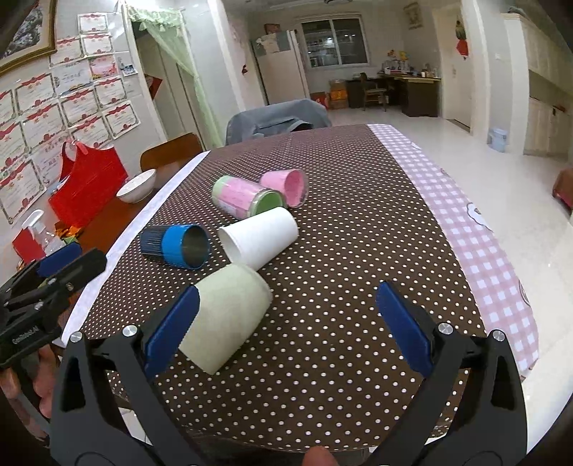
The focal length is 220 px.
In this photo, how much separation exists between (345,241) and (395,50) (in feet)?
17.593

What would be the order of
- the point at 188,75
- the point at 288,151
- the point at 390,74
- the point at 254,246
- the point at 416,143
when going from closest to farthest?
the point at 254,246
the point at 288,151
the point at 188,75
the point at 416,143
the point at 390,74

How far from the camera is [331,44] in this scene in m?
3.534

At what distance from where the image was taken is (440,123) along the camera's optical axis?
2652mm

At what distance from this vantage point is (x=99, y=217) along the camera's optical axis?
637mm

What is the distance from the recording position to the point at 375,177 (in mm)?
403

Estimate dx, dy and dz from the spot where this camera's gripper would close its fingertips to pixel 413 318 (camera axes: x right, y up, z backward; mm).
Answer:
(49, -2, 57)

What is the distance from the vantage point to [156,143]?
1383 mm

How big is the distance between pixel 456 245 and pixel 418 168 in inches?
8.89

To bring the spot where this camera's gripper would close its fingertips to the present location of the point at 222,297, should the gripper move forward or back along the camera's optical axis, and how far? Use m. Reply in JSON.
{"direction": "forward", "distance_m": 0.052}

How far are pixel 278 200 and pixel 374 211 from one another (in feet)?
0.496

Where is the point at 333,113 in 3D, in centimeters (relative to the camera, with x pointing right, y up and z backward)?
(88.3, 209.9, -383.3)

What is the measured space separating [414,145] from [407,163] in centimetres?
13.0

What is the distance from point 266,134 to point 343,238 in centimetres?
81.8

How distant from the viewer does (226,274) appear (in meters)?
0.202

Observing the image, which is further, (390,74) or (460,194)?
(390,74)

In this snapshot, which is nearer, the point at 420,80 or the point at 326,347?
the point at 326,347

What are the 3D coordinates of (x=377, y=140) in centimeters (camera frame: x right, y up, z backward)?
(24.4, 22.2, -53.8)

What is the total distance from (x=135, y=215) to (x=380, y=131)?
2.576 feet

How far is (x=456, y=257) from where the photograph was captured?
217 mm

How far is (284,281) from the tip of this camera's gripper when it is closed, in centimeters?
13.8

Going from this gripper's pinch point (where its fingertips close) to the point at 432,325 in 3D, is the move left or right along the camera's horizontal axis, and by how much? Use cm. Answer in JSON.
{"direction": "right", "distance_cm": 5.5}

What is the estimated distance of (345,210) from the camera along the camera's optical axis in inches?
13.58

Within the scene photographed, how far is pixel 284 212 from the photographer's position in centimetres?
28.9

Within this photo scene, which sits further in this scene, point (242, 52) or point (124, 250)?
point (242, 52)

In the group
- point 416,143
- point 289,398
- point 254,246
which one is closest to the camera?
point 289,398

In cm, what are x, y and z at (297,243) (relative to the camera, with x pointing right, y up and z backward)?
(1.4, -2.9, -31.3)
